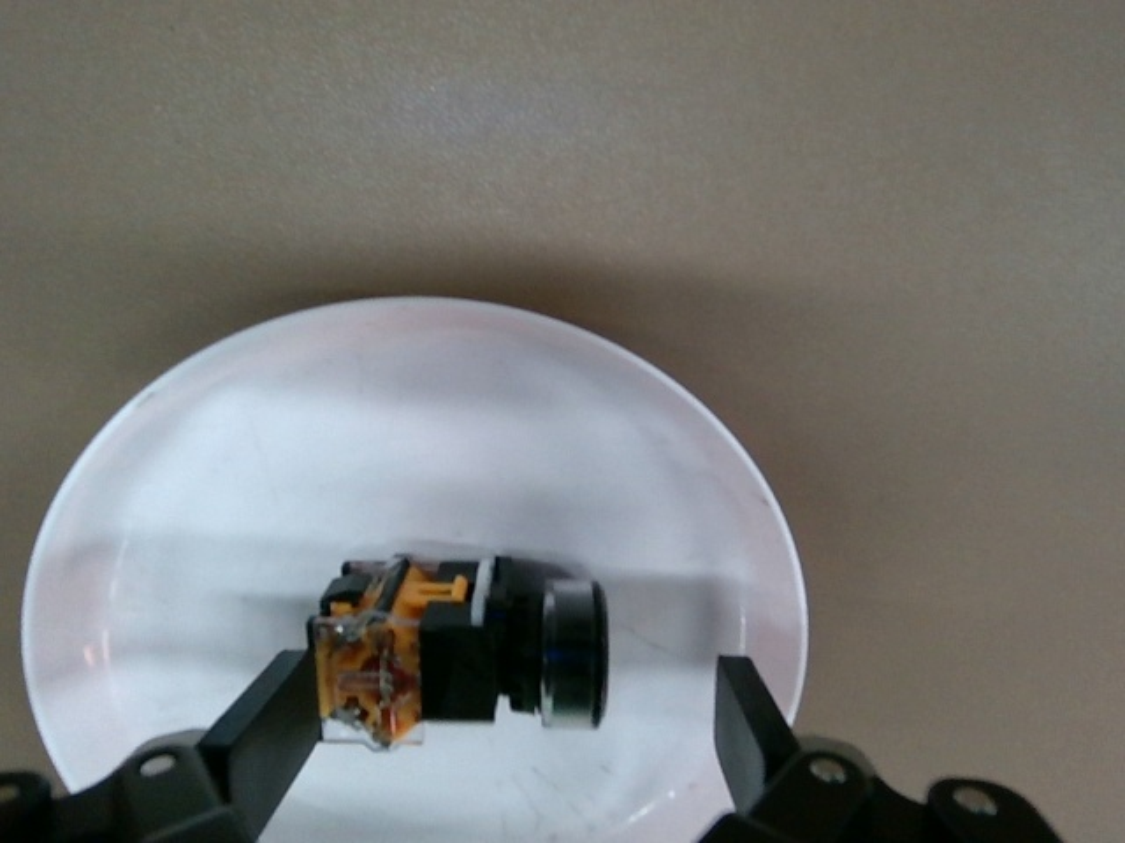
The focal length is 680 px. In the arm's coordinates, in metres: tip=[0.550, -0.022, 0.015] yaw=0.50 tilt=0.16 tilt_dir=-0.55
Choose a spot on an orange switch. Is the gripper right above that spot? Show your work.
Orange switch: at (449, 647)
Spot straight below the gripper: (521, 671)
Gap right in the picture: about -0.016 m
Gap up in the picture: about 0.013 m
Picture right, in the arm's axes = (cos(yaw), sin(yaw)) = (cos(0.50), sin(0.50)) = (0.878, 0.479)
Picture up, in the arm's axes = (-sin(yaw), cos(yaw)) = (-0.479, 0.878)
Move = gap right * picture right + gap up * picture up = -0.016 * (0.878, 0.479) + 0.013 * (-0.479, 0.878) = (-0.020, 0.004) m
New position = tip + move = (0.550, -0.022) + (-0.020, 0.004) = (0.530, -0.018) m
Length of the move = sqrt((-0.020)^2 + 0.004^2) = 0.02040 m
Lined up (within 0.02 m)? 0.02040 >= 0.02, so no
